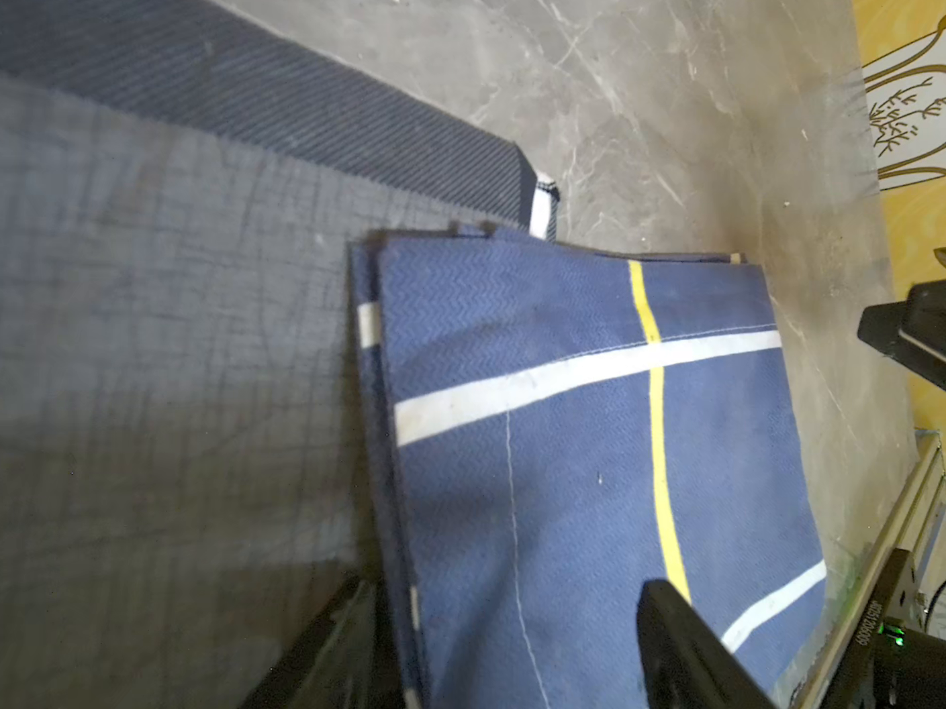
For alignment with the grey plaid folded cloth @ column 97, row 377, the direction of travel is left.
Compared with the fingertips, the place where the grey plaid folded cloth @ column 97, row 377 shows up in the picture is higher.
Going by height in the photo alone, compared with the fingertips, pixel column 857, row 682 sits lower.
